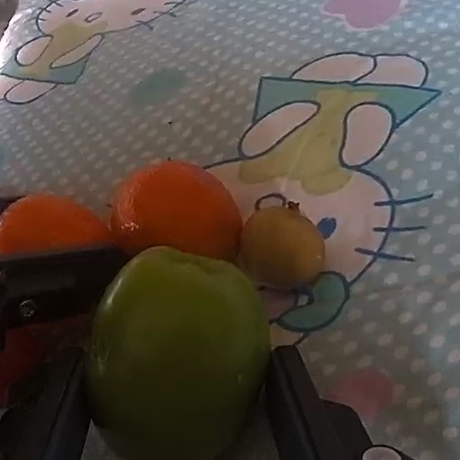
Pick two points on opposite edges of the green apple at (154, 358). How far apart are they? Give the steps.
Physical size ≈ 3.7 cm
Edge pixels: (91, 343), (260, 385)
Apparent size = √((260 - 91)² + (385 - 343)²) = 174 px
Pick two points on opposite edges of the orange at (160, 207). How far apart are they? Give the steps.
Physical size ≈ 3.5 cm
Edge pixels: (112, 204), (239, 213)
Apparent size = √((239 - 112)² + (213 - 204)²) = 127 px
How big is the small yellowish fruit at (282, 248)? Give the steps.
Physical size ≈ 2.2 cm
Edge pixels: (282, 205), (282, 289)
Apparent size = 289 - 205 = 84 px
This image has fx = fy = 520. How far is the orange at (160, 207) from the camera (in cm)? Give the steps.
Depth = focal length × physical size / apparent size = 520 × 3.5 / 127 = 14.3 cm
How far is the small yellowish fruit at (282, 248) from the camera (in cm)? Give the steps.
Depth = focal length × physical size / apparent size = 520 × 2.2 / 84 = 13.6 cm
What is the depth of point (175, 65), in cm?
20.8
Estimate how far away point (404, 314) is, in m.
0.121
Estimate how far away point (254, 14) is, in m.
0.209
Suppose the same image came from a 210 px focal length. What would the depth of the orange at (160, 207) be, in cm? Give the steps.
Depth = focal length × physical size / apparent size = 210 × 3.5 / 127 = 5.8 cm
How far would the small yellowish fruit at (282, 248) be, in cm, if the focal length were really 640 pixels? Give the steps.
Depth = focal length × physical size / apparent size = 640 × 2.2 / 84 = 16.8 cm
